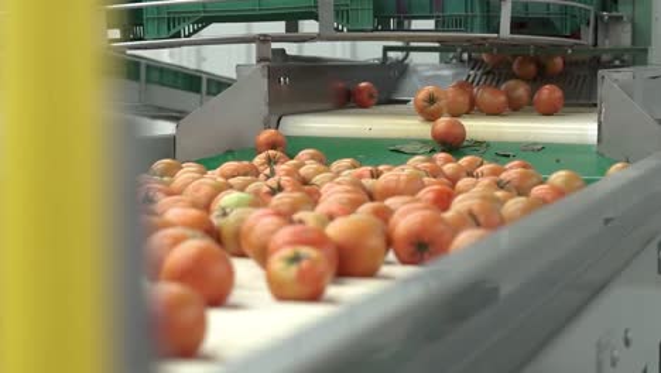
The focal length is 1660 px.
Query: Actual length of the ripe tomato near (x=177, y=320), please.
a) 0.07 m
b) 0.13 m
Result: a
Query: distance camera the ripe tomato near (x=177, y=320)
a) 1.55 m
b) 2.19 m
Result: a
